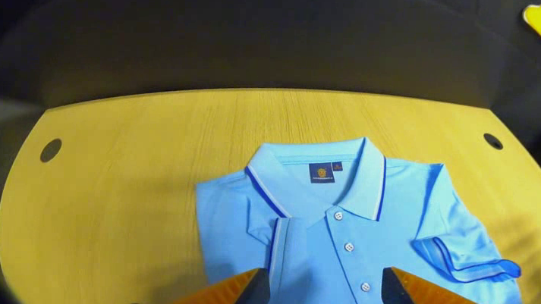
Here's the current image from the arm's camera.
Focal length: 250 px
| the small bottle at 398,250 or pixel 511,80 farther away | Not in frame |
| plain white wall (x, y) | Not visible |
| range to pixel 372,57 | 13.2 in |
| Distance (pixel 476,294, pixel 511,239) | 5.1 in |
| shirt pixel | 331,243 |
